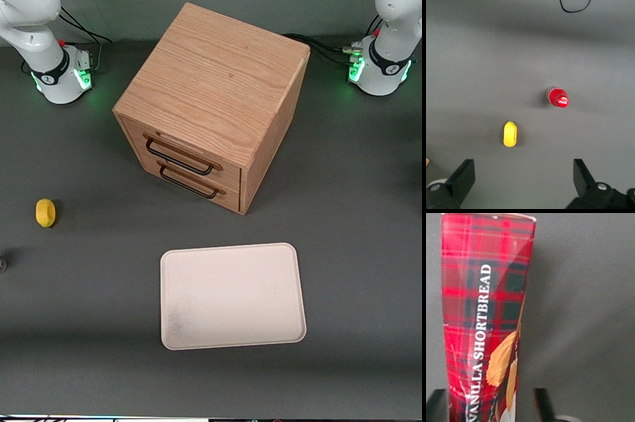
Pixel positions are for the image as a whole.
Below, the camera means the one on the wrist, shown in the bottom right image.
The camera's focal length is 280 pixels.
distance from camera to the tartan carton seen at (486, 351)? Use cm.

Roughly 11.6 cm.

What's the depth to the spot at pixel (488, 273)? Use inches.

Roughly 4.5 in.

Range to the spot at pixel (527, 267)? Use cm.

Roughly 12.2 cm.

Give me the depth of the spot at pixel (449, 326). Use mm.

Roughly 117 mm.

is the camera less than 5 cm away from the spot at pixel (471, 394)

Nope.

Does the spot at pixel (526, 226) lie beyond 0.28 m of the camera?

Nope.

